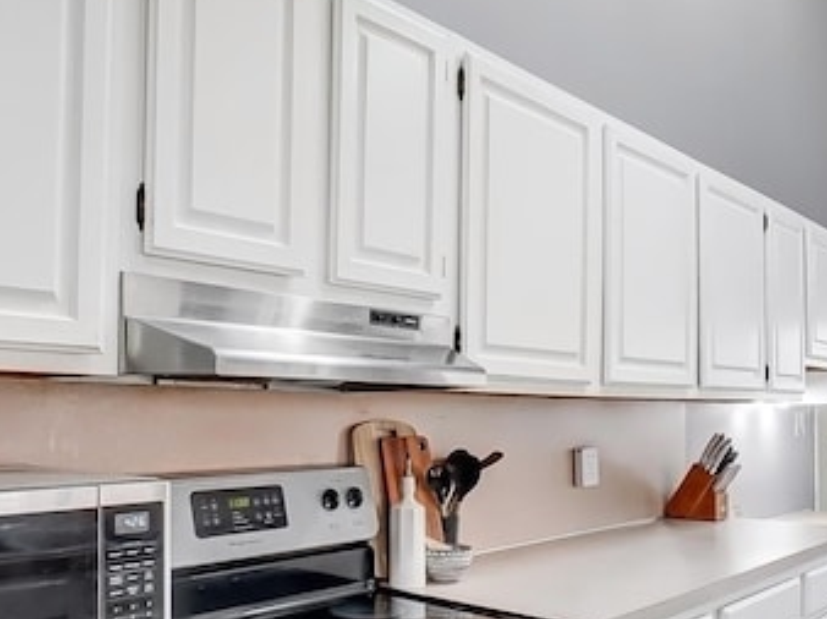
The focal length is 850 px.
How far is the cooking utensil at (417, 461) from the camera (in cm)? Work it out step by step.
Endpoints: (412, 431), (429, 538)
True size ≈ 26.6 cm
Size in the image = √((429 − 412)² + (538 − 431)²) = 108 px
Depth = focal length × true size / size in the image = 850 × 26.6 / 108 = 209.4 cm
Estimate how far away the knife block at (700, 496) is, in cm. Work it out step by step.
Endpoints: (663, 509), (727, 509)
True size ≈ 23.6 cm
Size in the image = 727 − 663 = 64 px
Depth = focal length × true size / size in the image = 850 × 23.6 / 64 = 313.4 cm
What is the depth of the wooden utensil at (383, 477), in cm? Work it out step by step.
Endpoints: (404, 422), (374, 574)
True size ≈ 36.6 cm
Size in the image = √((404 − 374)² + (574 − 422)²) = 155 px
Depth = focal length × true size / size in the image = 850 × 36.6 / 155 = 200.7 cm
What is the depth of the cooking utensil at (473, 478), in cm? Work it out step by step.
Endpoints: (502, 451), (455, 502)
True size ≈ 17.0 cm
Size in the image = √((502 − 455)² + (502 − 451)²) = 69 px
Depth = focal length × true size / size in the image = 850 × 17.0 / 69 = 209.4 cm
